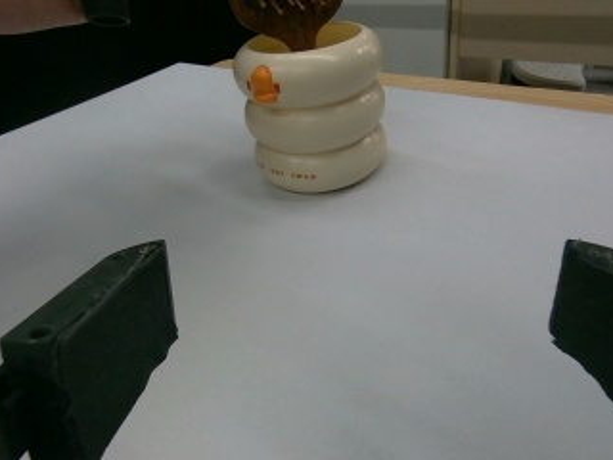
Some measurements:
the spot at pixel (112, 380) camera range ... 6.9 cm
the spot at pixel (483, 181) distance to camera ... 29.0 cm
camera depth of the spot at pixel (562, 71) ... 167.3 cm
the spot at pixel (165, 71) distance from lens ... 63.8 cm
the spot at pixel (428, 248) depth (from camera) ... 24.4 cm
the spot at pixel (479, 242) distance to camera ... 24.0 cm
